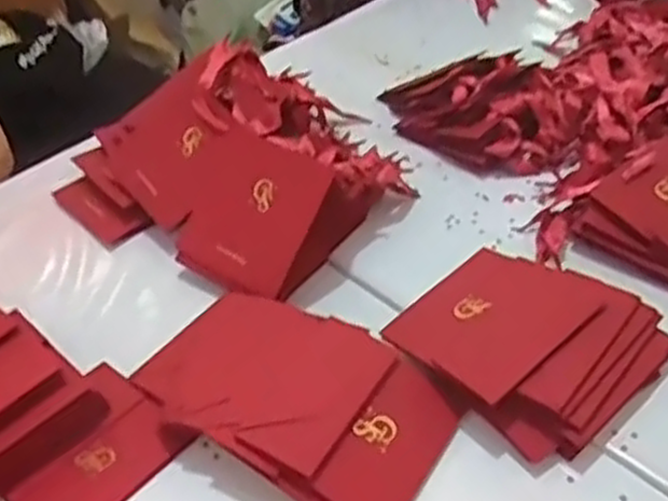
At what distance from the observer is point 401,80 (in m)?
1.109

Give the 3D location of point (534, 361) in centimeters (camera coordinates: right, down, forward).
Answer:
(16.1, 8.9, 66.1)

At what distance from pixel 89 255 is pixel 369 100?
0.406 m

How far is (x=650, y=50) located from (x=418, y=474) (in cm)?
62.1

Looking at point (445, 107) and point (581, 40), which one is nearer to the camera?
point (445, 107)

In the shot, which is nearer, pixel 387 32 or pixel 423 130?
pixel 423 130

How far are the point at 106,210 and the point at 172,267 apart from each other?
0.120 metres

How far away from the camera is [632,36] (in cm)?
104.6

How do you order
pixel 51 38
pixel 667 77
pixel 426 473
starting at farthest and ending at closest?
1. pixel 51 38
2. pixel 667 77
3. pixel 426 473

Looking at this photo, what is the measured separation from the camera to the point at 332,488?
62.3 centimetres

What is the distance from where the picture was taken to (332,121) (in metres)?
1.008

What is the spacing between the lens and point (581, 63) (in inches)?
41.71

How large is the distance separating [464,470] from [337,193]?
0.291 meters

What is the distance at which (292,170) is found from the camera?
808 millimetres

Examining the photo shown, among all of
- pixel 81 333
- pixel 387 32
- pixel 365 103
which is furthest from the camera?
pixel 387 32

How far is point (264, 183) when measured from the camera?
82.1 centimetres

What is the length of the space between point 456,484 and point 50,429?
341 millimetres

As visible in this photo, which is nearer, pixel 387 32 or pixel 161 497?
pixel 161 497

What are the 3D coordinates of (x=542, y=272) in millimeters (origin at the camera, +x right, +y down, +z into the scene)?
(192, 20, 760)

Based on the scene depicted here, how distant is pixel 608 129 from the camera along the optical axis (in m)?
0.902

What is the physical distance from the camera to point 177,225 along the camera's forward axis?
2.820 feet

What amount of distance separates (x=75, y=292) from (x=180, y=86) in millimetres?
268

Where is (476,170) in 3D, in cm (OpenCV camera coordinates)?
(16.1, -9.0, 92.9)
